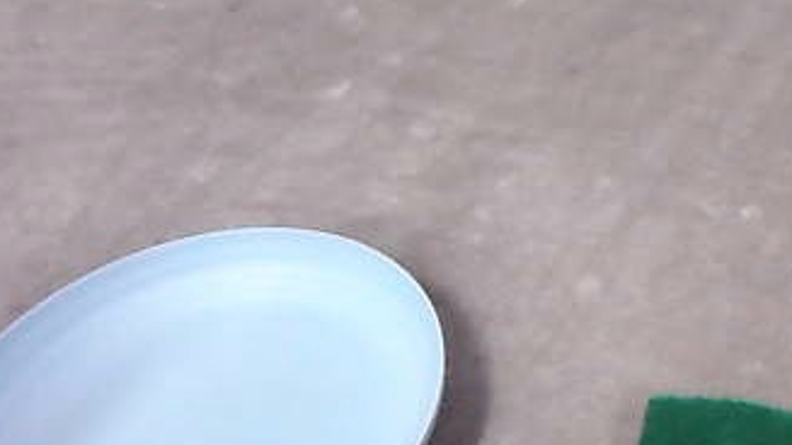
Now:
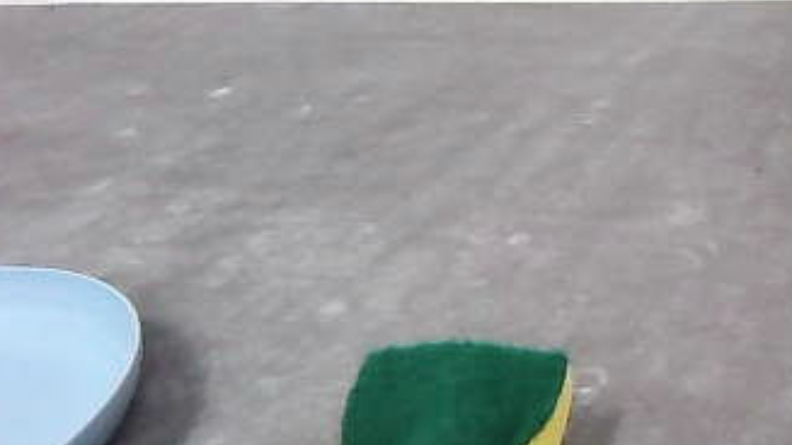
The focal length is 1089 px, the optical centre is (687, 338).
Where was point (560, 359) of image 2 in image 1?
out of view
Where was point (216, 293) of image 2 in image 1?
[479, 253]
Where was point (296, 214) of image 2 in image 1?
[535, 152]
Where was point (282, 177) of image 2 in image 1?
[513, 98]
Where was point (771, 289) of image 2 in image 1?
out of view
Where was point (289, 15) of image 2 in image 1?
out of view
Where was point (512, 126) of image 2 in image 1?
[730, 47]
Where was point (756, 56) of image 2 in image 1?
out of view
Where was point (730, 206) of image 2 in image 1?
out of view
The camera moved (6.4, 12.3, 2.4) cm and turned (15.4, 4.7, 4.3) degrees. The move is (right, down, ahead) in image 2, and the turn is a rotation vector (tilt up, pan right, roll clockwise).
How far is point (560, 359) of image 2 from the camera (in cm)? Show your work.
Match in image 1: out of view, so can't triangulate
Estimated depth ≈ 33.7 cm
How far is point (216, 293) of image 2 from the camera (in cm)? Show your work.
Match in image 1: (479, 253)
Lens distortion: small
Corrected for the turn = (479, 253) rotated by (-15.4, -4.7, -4.3) degrees = (385, 570)
Disparity in y = 570 − 293 = 277 px
Pixels from centre = 570 − 338 = 232 px
Depth = (focal length × move down − pixels from centre × move ahead) ÷ disparity = (1089 × 12.3 − 232 × 2.4) ÷ 277 = (13394.7 − 556.8) ÷ 277 = 12837.9 ÷ 277 = 46.3 cm
